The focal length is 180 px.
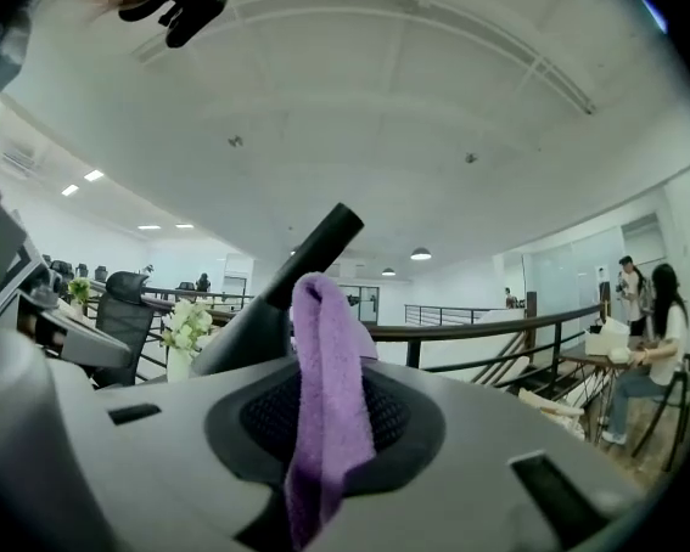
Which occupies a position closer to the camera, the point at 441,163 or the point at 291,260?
the point at 291,260

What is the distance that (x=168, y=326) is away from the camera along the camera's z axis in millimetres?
399

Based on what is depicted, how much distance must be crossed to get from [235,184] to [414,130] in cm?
306.1

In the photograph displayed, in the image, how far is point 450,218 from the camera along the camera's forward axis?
3976 mm

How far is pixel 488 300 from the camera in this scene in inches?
142.10

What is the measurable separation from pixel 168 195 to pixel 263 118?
5.795ft

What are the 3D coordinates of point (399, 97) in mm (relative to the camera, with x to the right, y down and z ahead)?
(731, -2181, 1640)

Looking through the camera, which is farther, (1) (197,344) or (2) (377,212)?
(2) (377,212)

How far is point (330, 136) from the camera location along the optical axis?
222.8cm

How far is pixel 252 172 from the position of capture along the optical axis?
2.669 meters

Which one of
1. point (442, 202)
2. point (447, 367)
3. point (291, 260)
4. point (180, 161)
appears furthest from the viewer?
point (442, 202)

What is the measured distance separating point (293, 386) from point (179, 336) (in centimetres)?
58.3

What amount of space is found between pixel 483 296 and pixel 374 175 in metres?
3.612

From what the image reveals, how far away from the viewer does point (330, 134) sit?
7.190ft

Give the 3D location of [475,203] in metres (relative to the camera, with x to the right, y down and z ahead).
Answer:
(2.814, -1.490, 3.320)

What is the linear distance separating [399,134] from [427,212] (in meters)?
2.110

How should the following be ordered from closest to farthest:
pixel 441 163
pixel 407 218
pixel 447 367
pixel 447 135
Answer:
pixel 447 367
pixel 447 135
pixel 441 163
pixel 407 218

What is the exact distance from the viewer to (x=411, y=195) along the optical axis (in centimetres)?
342.6

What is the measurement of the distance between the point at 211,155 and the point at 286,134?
1193 millimetres

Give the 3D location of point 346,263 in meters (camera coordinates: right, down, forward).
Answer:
(0.047, -0.447, 6.383)

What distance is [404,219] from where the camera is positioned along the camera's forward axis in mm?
4238

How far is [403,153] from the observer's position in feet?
8.214
